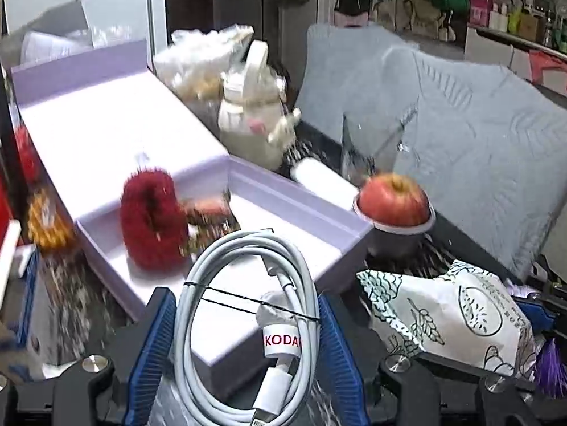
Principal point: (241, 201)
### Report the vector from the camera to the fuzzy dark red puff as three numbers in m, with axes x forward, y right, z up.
(0.339, -0.088, -0.014)

